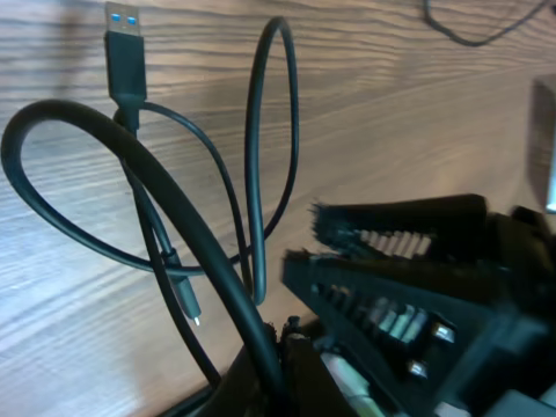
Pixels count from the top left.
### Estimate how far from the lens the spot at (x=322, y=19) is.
about 28.0 cm

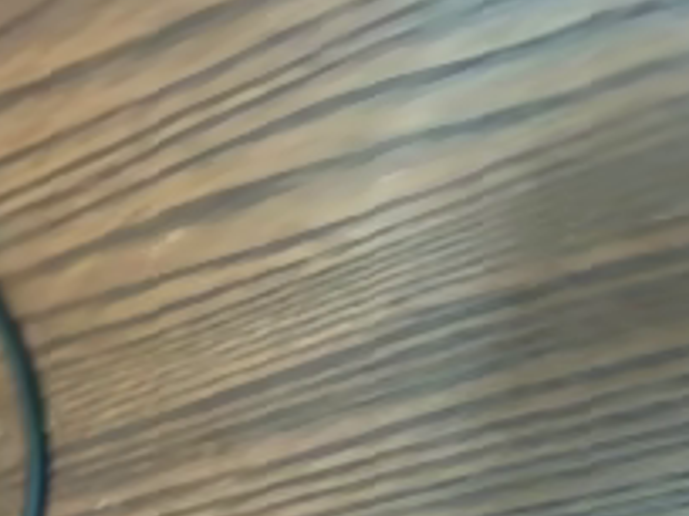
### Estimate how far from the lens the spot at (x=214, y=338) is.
about 20.4 cm

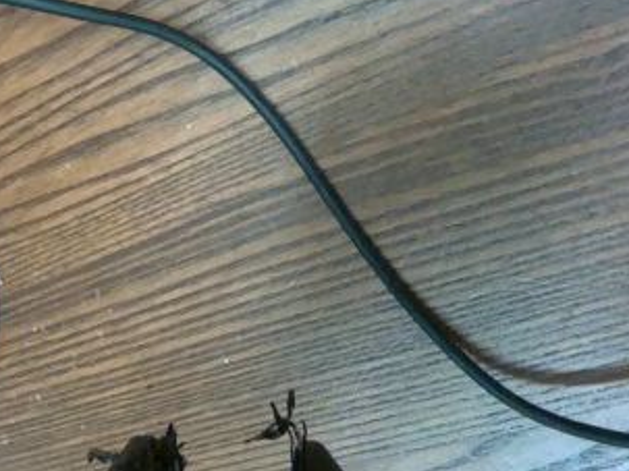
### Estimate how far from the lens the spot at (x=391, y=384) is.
about 20.1 cm

